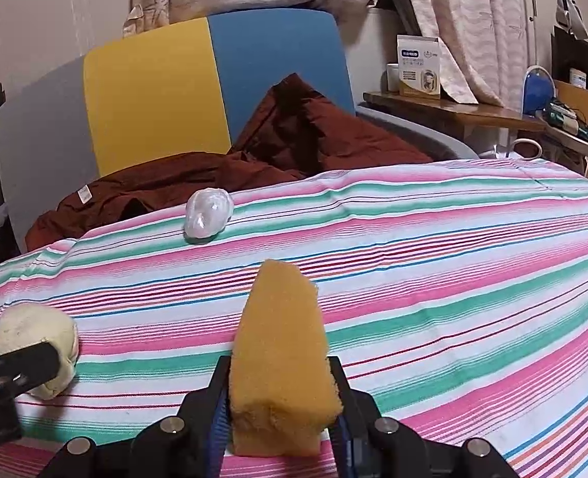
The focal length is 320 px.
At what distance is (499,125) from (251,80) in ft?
2.42

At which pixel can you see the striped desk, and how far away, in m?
(465, 282), 0.198 m

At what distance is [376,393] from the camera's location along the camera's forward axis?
13.4cm

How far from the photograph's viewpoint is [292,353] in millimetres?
94

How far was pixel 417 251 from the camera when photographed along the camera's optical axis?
0.23m

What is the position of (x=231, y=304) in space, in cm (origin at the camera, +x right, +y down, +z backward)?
(-4.0, 4.2, -19.6)

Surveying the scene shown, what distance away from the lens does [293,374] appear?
0.09 meters

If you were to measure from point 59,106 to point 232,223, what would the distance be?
0.81 metres

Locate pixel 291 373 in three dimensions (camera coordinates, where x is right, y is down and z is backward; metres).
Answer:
(0.000, 0.040, -0.087)

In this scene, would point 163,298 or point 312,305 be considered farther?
point 163,298

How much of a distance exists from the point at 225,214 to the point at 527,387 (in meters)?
0.26

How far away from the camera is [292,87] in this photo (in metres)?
0.63

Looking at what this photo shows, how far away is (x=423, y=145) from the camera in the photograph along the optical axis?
0.62 m

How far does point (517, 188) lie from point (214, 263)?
1.259ft

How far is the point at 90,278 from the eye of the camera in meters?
0.23

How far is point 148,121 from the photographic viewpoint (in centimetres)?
73.8

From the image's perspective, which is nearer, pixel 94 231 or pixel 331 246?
pixel 331 246

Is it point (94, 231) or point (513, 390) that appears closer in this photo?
point (513, 390)

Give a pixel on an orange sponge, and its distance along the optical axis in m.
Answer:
[282,359], 0.092 m
